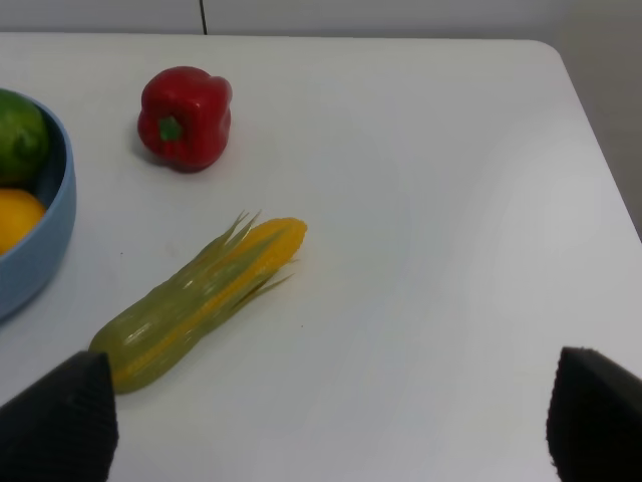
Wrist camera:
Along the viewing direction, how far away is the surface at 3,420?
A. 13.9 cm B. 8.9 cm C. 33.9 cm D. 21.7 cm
B.
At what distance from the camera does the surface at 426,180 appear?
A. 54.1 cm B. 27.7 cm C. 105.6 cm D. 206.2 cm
A.
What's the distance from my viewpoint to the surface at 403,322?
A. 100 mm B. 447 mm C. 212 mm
B.
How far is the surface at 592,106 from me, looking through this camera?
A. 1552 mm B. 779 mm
B.
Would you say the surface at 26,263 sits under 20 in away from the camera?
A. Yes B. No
A.
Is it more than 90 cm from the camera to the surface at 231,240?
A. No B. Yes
A.
